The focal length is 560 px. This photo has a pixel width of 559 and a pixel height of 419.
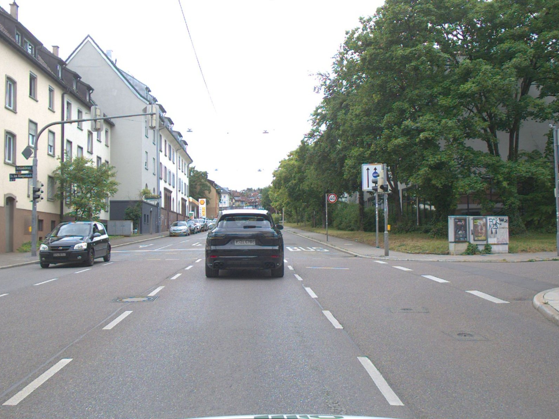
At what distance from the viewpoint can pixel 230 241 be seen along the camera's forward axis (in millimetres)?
13111

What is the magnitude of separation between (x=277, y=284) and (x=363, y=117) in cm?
1965

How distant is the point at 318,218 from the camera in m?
72.3

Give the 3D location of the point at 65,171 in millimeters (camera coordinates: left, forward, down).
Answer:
(14892, 38960, -2485)

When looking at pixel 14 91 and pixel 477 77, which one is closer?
pixel 477 77

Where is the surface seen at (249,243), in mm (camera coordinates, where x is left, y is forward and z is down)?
(703, 13223, 754)

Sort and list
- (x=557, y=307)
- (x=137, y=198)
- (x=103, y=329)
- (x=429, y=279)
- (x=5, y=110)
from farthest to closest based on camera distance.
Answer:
(x=137, y=198), (x=5, y=110), (x=429, y=279), (x=557, y=307), (x=103, y=329)

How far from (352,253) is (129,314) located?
17207 millimetres

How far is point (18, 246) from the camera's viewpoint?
28154mm

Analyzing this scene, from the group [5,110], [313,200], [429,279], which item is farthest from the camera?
[313,200]

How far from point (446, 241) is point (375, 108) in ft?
26.5

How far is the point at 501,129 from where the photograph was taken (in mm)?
32151

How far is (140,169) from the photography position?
176 ft

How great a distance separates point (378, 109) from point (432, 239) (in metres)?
7.41

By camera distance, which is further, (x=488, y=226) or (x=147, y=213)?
(x=147, y=213)

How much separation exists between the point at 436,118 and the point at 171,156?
165 ft

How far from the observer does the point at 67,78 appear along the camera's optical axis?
44.9 meters

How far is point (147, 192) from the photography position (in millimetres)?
51636

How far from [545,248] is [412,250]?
6131 mm

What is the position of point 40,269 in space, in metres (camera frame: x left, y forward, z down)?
(7.74, 18.10, 1.86)

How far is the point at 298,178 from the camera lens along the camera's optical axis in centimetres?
5929

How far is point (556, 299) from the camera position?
30.5 feet

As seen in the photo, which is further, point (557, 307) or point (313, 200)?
point (313, 200)
